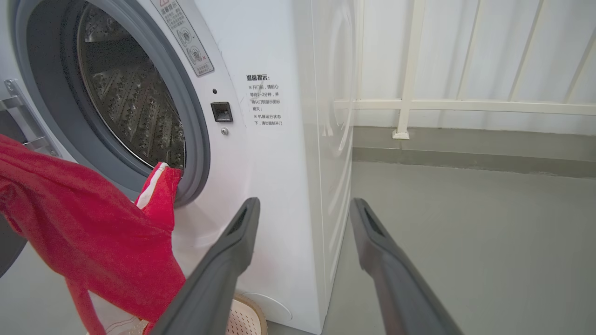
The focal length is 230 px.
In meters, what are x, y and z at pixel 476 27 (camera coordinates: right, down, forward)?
(0.758, -0.670, 0.917)

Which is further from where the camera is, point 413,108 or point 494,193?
point 413,108

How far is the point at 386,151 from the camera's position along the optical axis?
1.121m

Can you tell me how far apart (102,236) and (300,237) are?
0.783 ft

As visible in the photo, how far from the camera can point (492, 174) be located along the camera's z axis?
98.0cm

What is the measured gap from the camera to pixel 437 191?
3.042ft

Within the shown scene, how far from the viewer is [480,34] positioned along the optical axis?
3.096 ft

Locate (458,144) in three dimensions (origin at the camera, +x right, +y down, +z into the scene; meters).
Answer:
(0.779, -0.203, 1.079)

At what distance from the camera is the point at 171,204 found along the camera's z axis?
1.213ft

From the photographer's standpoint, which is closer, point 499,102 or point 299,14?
point 299,14

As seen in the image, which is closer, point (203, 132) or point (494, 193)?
point (203, 132)

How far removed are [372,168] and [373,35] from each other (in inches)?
24.93

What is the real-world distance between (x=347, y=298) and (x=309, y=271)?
0.958 ft

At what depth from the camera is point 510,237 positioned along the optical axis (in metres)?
0.689

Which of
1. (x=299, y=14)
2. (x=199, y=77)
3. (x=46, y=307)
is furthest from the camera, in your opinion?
(x=46, y=307)

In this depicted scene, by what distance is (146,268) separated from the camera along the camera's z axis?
29.5cm

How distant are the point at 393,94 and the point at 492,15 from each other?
1.591ft

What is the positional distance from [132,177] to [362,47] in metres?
1.069

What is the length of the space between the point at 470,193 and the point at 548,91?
2.049 ft

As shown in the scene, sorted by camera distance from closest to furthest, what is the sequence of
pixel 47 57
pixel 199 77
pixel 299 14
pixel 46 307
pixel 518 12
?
pixel 299 14 → pixel 199 77 → pixel 47 57 → pixel 46 307 → pixel 518 12

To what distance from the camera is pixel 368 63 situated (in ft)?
3.734

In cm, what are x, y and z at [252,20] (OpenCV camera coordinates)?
(-3.8, -14.5, 19.6)

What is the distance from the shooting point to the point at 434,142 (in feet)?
3.658
